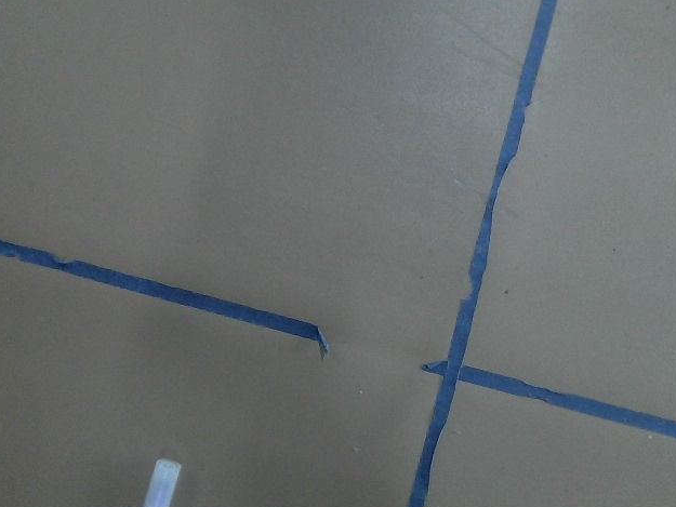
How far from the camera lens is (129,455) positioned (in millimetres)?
324

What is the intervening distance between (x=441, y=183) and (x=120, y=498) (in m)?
0.293

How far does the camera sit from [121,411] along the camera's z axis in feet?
1.069

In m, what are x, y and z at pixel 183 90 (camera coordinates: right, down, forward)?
(-0.104, -0.110, 0.335)

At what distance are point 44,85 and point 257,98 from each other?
0.479ft

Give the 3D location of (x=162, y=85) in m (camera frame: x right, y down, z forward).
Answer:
(-0.118, -0.113, 0.336)

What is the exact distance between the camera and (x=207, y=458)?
1.059 feet

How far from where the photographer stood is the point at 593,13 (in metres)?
0.330

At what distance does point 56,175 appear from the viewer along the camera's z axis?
0.335 metres

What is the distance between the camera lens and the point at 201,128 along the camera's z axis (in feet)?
1.095

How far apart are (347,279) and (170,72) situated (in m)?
0.183

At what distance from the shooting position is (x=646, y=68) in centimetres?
32.7

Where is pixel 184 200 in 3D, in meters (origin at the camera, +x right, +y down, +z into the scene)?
(-0.102, -0.035, 0.332)

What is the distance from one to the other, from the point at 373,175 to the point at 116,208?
0.172m

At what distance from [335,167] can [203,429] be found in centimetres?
19.2

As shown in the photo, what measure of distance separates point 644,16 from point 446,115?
14.6 cm

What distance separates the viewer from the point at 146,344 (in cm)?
32.8

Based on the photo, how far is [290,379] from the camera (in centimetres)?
32.4
